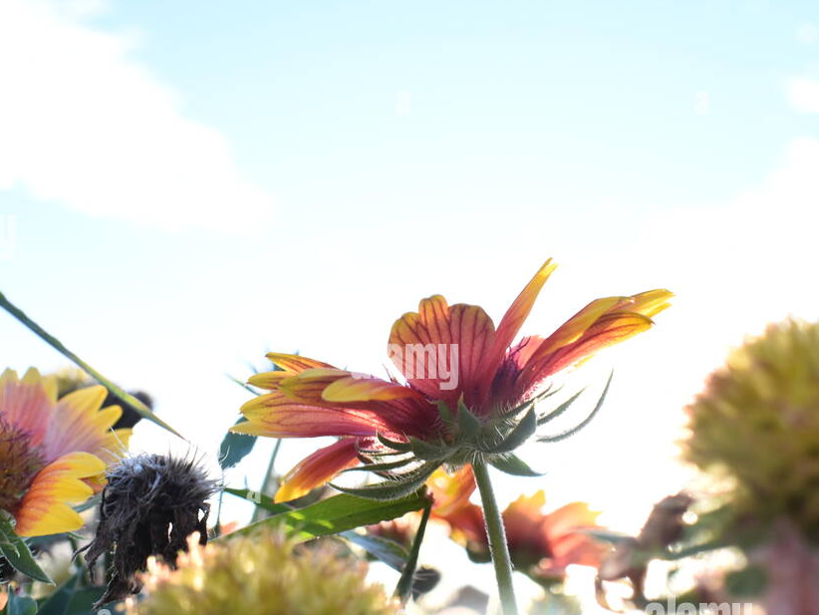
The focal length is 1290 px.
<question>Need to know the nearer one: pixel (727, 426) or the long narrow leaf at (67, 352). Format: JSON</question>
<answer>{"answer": "pixel (727, 426)"}</answer>
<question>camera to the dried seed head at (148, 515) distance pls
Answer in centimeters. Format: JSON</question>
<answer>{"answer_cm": 21.2}</answer>
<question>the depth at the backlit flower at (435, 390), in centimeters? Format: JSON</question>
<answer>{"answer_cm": 19.4}</answer>
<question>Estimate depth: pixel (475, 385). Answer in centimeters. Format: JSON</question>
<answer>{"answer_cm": 19.5}</answer>
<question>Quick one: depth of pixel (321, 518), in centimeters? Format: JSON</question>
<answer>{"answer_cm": 20.1}</answer>
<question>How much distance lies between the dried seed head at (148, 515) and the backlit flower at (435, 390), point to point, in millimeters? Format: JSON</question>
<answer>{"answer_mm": 54}</answer>
